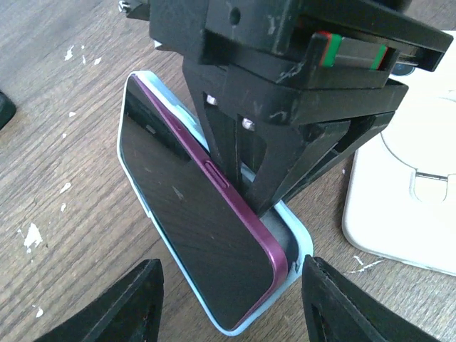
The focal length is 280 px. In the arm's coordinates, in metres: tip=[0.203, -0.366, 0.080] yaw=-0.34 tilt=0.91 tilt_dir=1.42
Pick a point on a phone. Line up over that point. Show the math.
Phone: pixel (236, 258)
Where the gripper would land: (247, 281)
Gap right in the picture ≈ -0.005 m
Gap up in the picture ≈ 0.010 m
Picture right, in the arm's axes = (cos(yaw), sin(yaw)) = (cos(-0.34), sin(-0.34)) = (0.943, -0.333)
Picture up, in the arm's axes = (-sin(yaw), cos(yaw)) = (0.333, 0.943)
Move = gap right × picture right + gap up × picture up = -0.005 × (0.943, -0.333) + 0.010 × (0.333, 0.943) = (-0.001, 0.011) m
New position = tip + move = (0.203, -0.366) + (-0.001, 0.011) = (0.202, -0.355) m
Length of the move = √((-0.001)² + 0.011²) = 0.011 m
Lined up already (within 0.02 m)? 0.011 < 0.02, so yes
